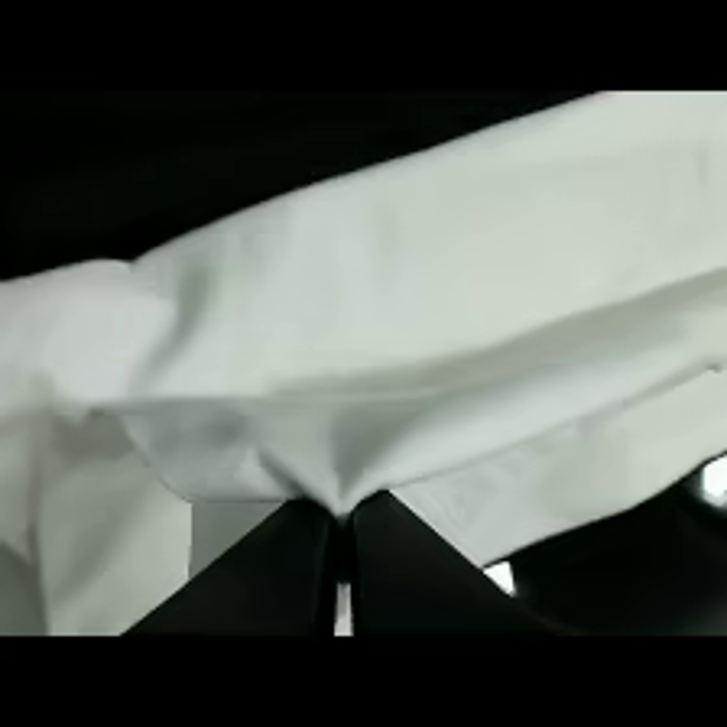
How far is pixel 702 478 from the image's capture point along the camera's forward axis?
1.160ft

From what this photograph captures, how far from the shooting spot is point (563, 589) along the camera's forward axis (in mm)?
341

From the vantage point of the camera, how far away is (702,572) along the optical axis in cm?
36.5

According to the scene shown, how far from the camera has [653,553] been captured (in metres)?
0.354

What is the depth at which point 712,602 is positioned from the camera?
0.367 meters

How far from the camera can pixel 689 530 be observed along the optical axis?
0.359m

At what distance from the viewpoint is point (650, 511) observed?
0.347 m
